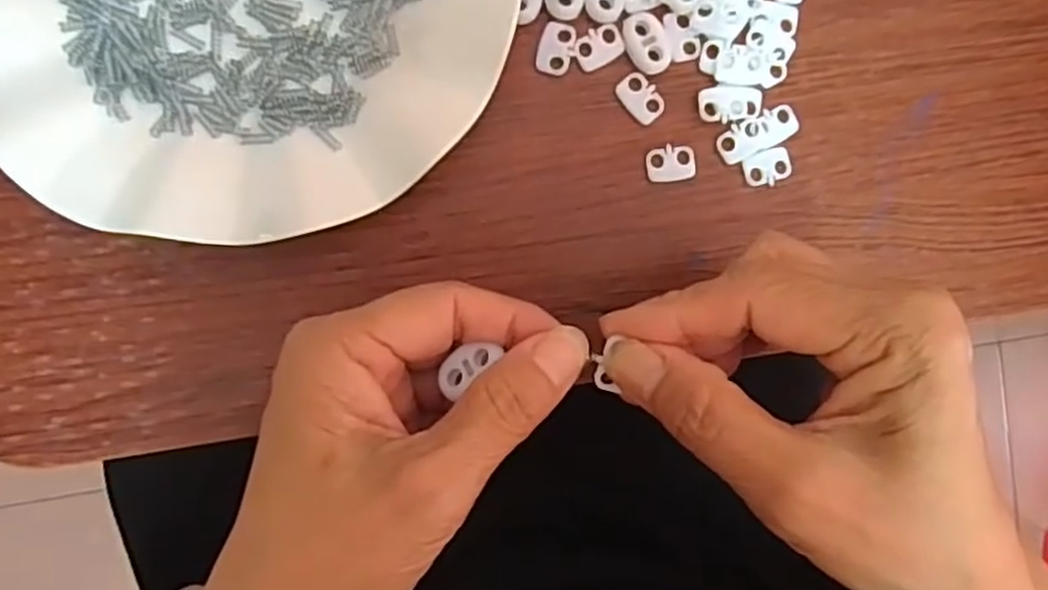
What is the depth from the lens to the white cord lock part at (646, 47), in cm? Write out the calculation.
Opposite edges: (634, 13), (658, 74)
True size across the line of sight ≈ 2.4 cm
Apparent size = √((658 - 634)² + (74 - 13)²) = 66 px
Focal length ≈ 740 px
Depth = focal length · true size / apparent size = 740 · 2.4 / 66 = 26.9 cm
